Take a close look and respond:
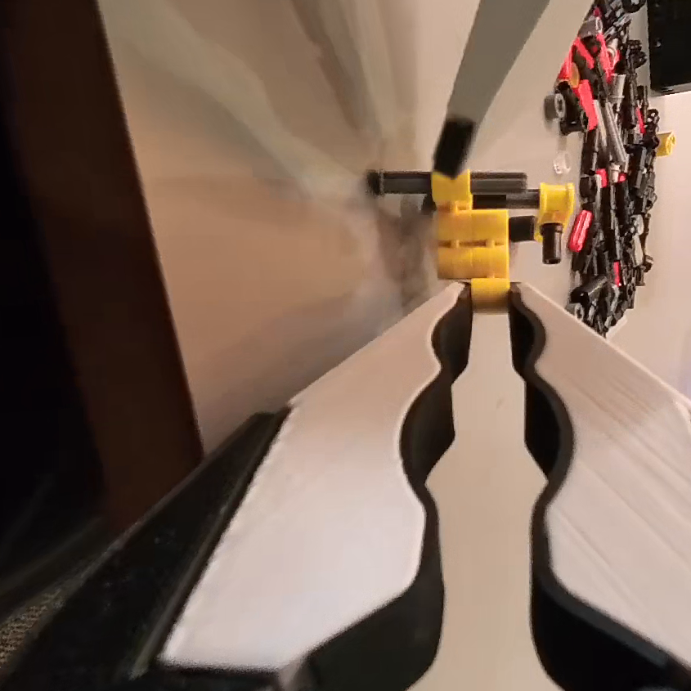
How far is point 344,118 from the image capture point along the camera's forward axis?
0.136 m

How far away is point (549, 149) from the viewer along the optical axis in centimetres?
20.2

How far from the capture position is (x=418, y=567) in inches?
2.86

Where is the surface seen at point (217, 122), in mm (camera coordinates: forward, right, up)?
(116, -19, 37)

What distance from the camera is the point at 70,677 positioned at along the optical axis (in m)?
0.070

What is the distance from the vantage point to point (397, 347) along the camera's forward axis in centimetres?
11.2

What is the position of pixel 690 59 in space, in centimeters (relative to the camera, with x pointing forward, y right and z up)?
(25.9, 14.9, 12.5)

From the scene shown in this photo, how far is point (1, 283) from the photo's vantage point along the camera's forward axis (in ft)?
0.379

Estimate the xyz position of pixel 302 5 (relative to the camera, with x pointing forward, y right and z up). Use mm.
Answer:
(128, -6, 63)

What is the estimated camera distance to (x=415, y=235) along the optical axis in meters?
0.154

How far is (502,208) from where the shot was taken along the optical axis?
5.88 inches

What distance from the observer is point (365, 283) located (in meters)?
0.142
